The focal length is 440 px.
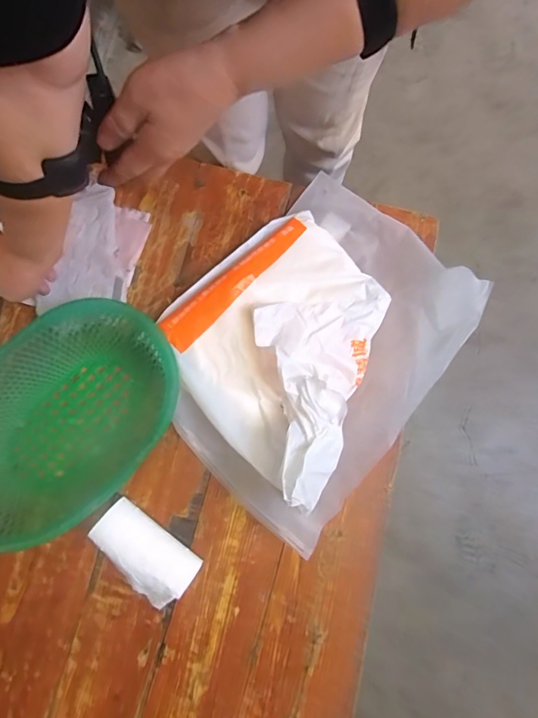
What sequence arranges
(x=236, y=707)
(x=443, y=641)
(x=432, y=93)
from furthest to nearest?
(x=432, y=93), (x=443, y=641), (x=236, y=707)

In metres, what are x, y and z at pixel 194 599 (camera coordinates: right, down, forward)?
(-0.088, 0.283, 0.525)

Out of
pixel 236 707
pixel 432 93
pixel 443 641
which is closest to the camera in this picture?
pixel 236 707

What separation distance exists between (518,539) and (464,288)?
2.401 feet

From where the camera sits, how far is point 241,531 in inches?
21.20

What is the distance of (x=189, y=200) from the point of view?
615mm

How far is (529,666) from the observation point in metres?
0.94

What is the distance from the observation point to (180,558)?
515 millimetres

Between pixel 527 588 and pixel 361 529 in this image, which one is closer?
pixel 361 529

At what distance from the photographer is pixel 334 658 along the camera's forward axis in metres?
0.51

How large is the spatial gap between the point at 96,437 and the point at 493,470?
0.84 meters

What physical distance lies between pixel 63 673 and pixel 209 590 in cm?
18.2

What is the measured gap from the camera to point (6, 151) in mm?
290

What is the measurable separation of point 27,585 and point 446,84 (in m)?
1.30

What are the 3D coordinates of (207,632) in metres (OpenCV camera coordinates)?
(-0.071, 0.319, 0.519)

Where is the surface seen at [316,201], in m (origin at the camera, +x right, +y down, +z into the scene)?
(0.066, -0.220, 0.605)

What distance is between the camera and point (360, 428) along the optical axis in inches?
21.22

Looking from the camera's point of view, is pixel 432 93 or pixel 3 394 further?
pixel 432 93

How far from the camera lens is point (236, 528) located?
0.54 m

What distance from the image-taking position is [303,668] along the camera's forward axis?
0.51 m

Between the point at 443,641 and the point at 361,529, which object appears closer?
the point at 361,529

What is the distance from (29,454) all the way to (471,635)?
0.96 metres

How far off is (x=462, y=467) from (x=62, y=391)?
82.1 cm
